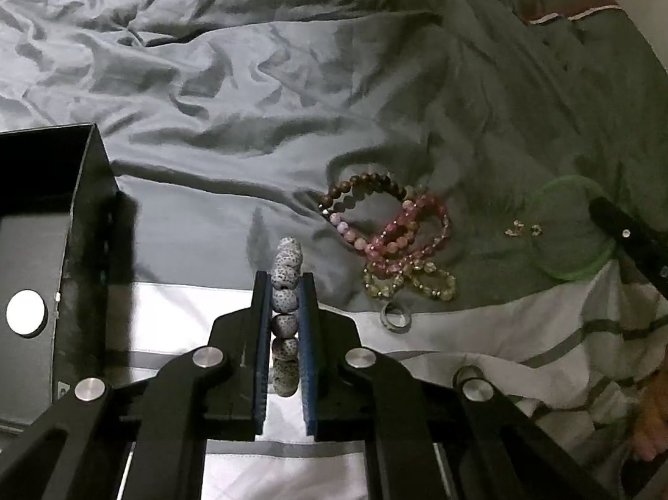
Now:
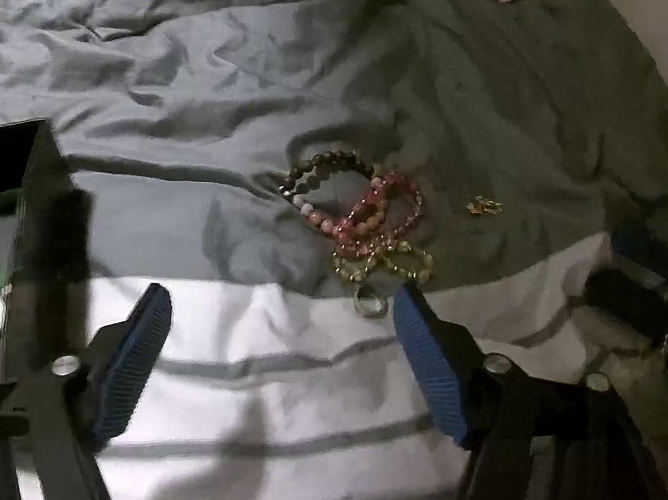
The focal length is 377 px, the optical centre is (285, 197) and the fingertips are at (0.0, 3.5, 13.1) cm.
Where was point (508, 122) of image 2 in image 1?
[534, 149]
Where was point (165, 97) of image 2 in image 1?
[209, 109]
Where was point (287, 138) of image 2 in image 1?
[327, 158]
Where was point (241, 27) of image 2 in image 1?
[284, 42]
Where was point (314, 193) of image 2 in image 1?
[350, 212]
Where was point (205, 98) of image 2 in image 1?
[249, 113]
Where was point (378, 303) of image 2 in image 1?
[403, 319]
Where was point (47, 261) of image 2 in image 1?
[91, 263]
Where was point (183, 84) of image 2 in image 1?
[227, 98]
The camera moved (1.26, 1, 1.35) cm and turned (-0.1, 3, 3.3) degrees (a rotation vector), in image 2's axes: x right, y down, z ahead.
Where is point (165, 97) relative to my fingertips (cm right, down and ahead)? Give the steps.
Match in image 1: (209, 109)
Lens distortion: too large to triangulate
Depth by eye ≈ 25.5 cm
Right of the camera ≈ -8.7 cm
Down from the camera ≈ -7.2 cm
Offset = (right, down, depth) - fingertips = (-8.7, -7.2, 25.5) - (0.0, 3.5, 13.1) = (-8.7, -10.7, 12.4) cm
Between the fingers? no
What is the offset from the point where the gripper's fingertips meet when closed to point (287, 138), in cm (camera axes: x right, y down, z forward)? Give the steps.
Match in image 1: (327, 158)
Lens distortion: small
Without the rotation = (327, 158) rotated by (0.1, -3, -3.3) degrees = (305, 156)
Shift in x = 305 - 287 = 18 px
Pixels from centre = 305 - 285 = 20 px
Depth = (focal length · move right - pixels from centre · move ahead) / shift = (377 · 1.26 - 20 · 1.35) / 18 = (475.02 - 27) / 18 = 448.02 / 18 = 24.9 cm
Right of the camera = (x - centre x) · depth / focal length = (287 - 285) · 24.9 / 377 = 0.1 cm
Down from the camera = (y - centre y) · depth / focal length = (138 - 197) · 24.9 / 377 = -3.9 cm
Offset = (right, down, depth) - fingertips = (0.1, -3.9, 24.9) - (0.0, 3.5, 13.1) = (0.1, -7.4, 11.8) cm
Between the fingers? no
